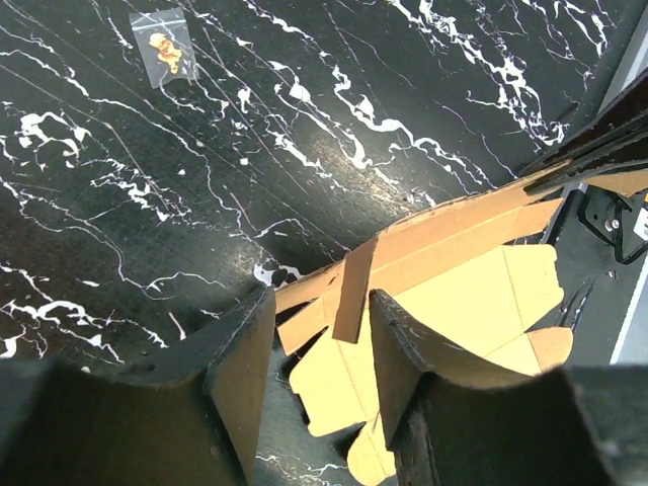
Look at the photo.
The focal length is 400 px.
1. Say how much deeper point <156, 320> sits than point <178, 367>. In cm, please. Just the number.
21.0
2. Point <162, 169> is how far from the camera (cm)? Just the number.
29.7
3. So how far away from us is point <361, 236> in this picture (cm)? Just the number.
34.1
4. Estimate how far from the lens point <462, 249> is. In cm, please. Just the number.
32.5
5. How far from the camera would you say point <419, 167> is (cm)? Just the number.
36.9
